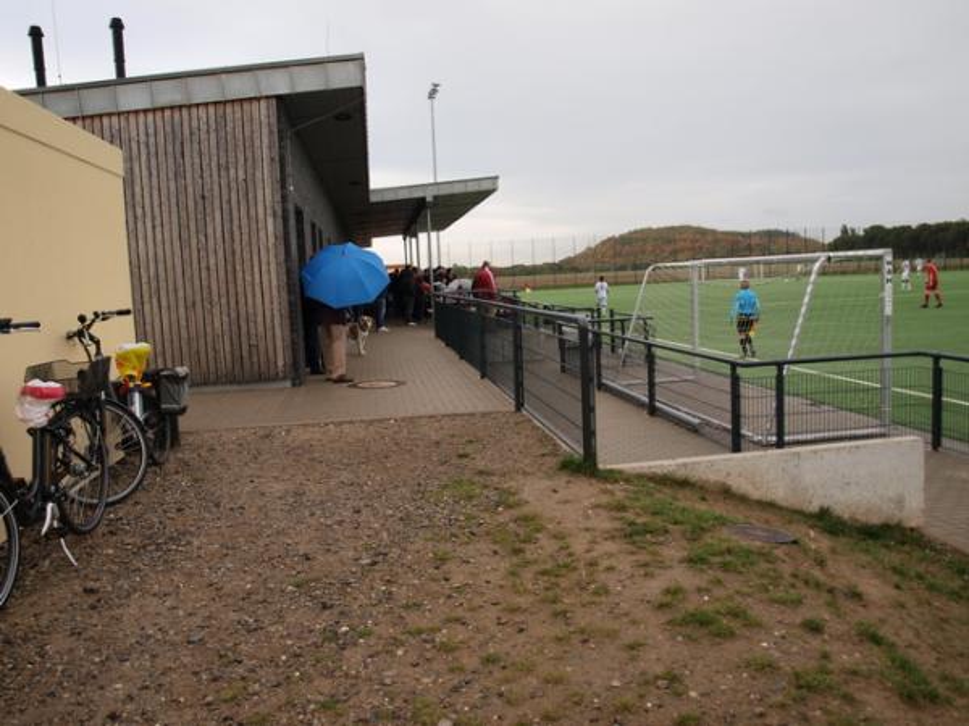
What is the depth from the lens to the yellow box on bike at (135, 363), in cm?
675.0
